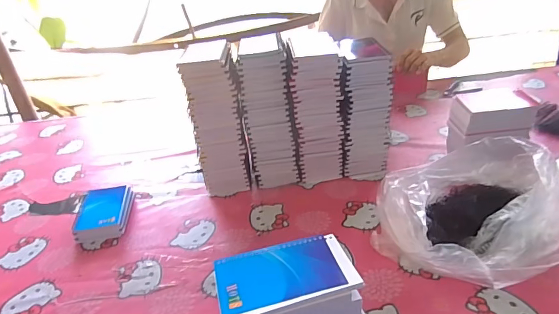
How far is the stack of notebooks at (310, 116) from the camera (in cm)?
81.9
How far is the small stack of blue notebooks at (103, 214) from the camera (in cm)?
78.7
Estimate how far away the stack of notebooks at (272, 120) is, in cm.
82.7
